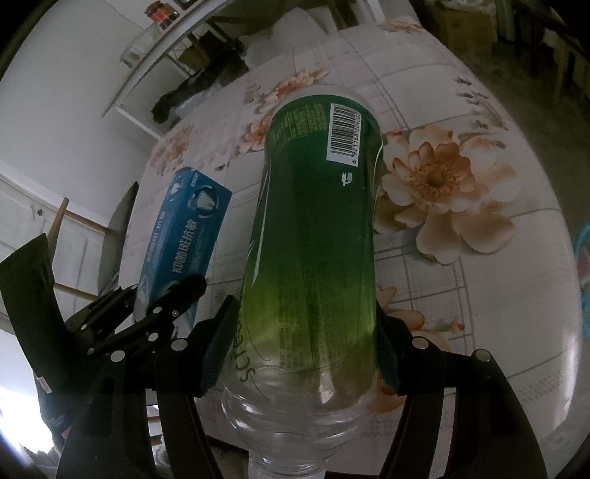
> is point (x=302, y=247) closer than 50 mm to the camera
nope
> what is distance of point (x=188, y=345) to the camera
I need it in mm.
74 mm
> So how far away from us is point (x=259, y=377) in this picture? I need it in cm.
8.1 cm
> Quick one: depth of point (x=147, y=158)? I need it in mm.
1343 mm
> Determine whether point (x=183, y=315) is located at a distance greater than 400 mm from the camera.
nope
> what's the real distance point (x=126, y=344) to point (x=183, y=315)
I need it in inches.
2.3 in
